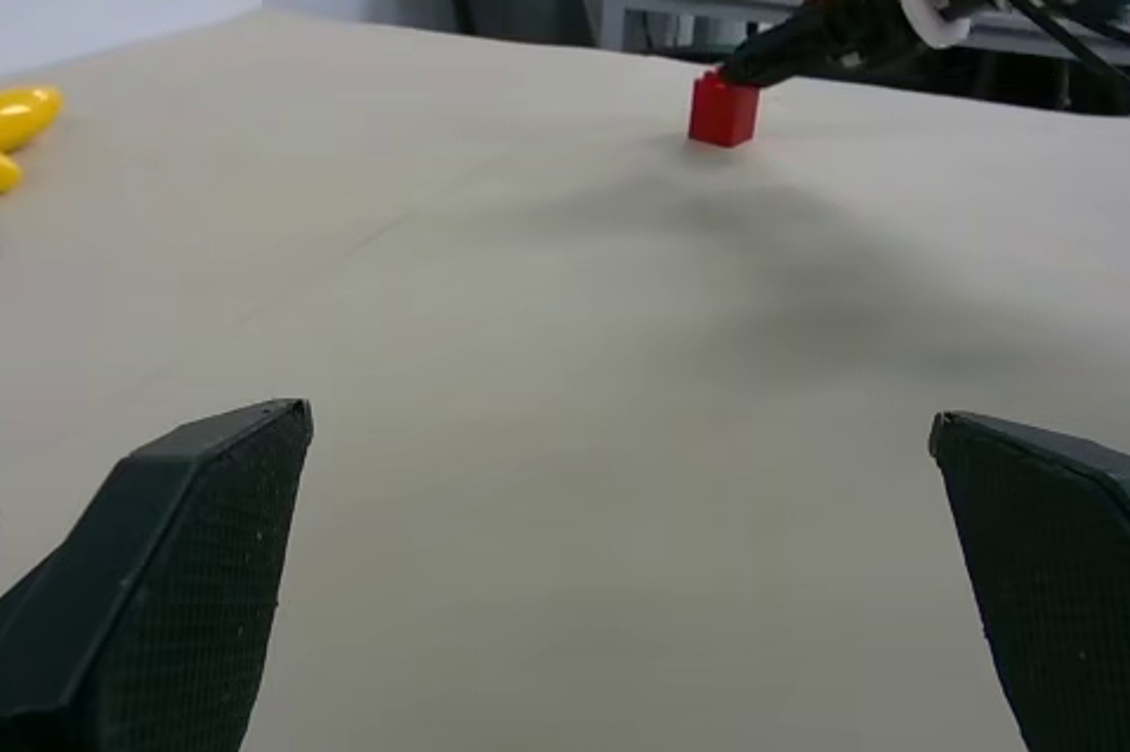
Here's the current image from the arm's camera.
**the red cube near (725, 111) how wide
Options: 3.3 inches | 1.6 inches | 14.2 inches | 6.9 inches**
1.6 inches

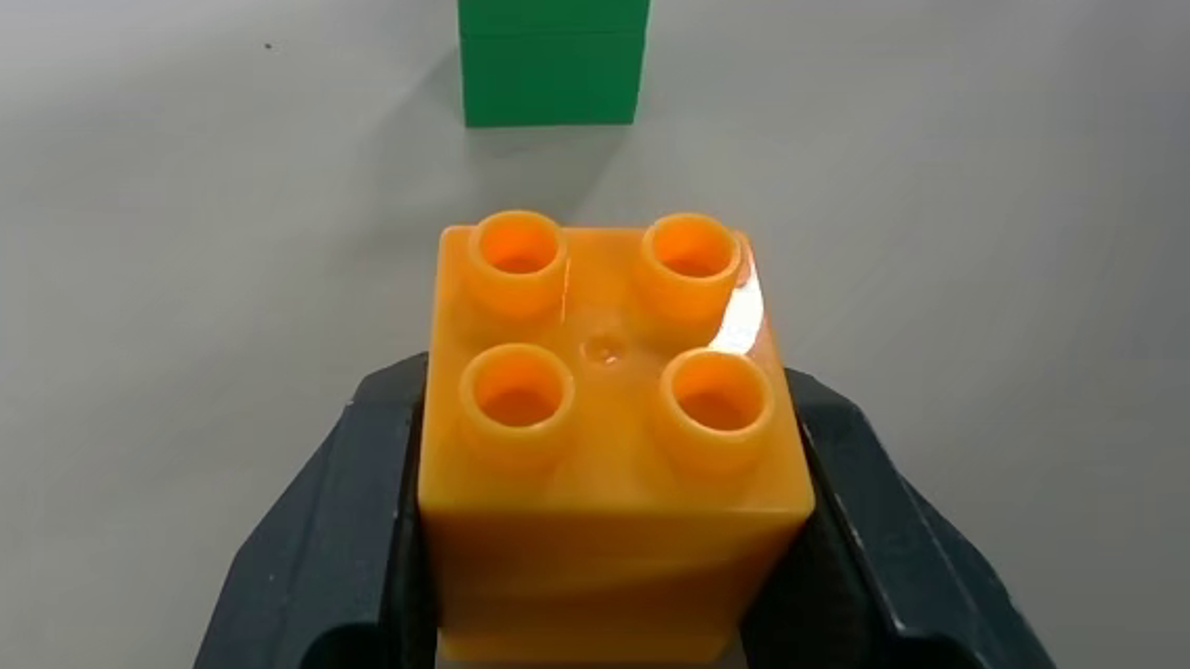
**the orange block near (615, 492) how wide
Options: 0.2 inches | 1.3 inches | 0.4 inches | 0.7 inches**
1.3 inches

